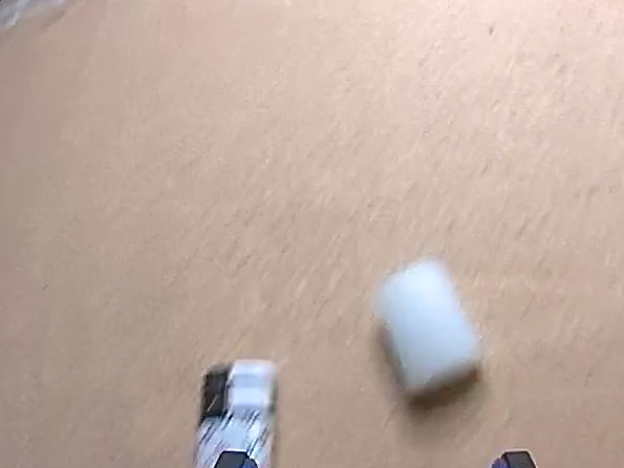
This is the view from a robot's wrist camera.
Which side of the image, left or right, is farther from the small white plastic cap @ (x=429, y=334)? Left
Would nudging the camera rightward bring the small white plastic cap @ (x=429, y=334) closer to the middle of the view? Yes
